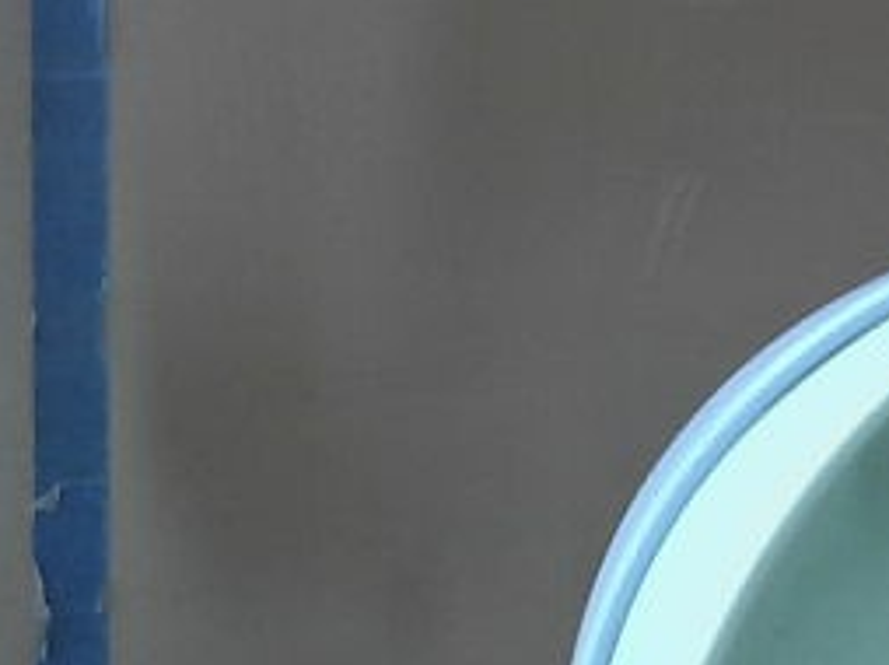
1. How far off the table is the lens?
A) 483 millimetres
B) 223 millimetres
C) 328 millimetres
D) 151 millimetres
B
